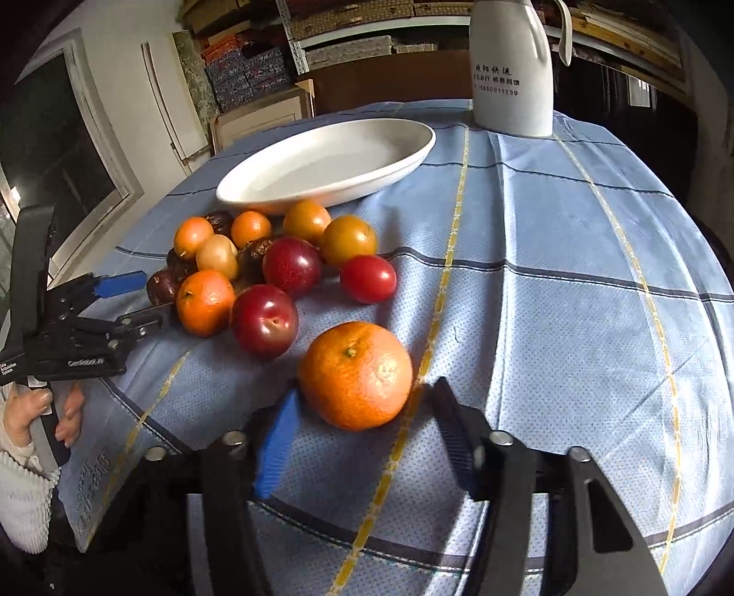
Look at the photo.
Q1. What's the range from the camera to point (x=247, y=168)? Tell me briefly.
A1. 32.4 centimeters from the camera.

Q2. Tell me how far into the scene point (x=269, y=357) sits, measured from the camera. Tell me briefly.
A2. 14.5 centimeters or so.

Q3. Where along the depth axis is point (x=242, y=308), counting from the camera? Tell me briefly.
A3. About 13.8 centimeters.

